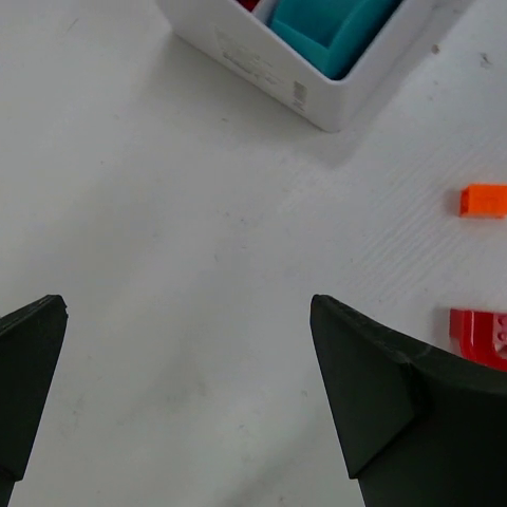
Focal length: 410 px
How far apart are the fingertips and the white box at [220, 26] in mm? approx. 153 millimetres
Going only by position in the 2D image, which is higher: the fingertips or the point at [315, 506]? the fingertips
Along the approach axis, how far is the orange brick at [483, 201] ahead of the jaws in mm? approx. 80 millimetres
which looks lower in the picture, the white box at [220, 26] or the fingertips the fingertips
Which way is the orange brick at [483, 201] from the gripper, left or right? right
